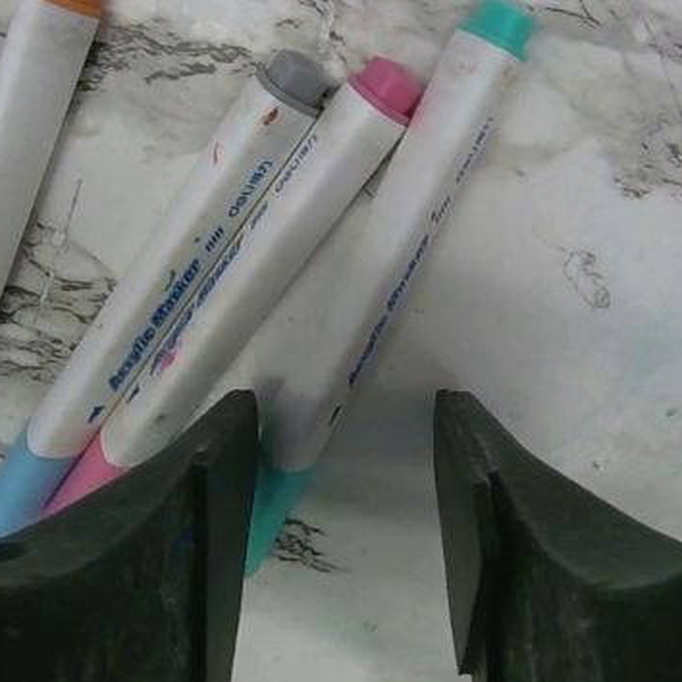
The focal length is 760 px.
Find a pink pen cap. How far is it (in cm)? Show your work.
Pixel: (388, 87)
Edges: (364, 67), (414, 107)
Size in pixels = √((414 − 364)² + (107 − 67)²) = 64 px
True size ≈ 1.1 cm
Depth = focal length × true size / size in pixels = 760 × 1.1 / 64 = 13.1 cm
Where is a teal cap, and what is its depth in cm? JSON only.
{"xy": [499, 20], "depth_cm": 12.3}
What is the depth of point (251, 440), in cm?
13.3
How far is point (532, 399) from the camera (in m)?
0.15
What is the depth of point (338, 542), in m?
0.16
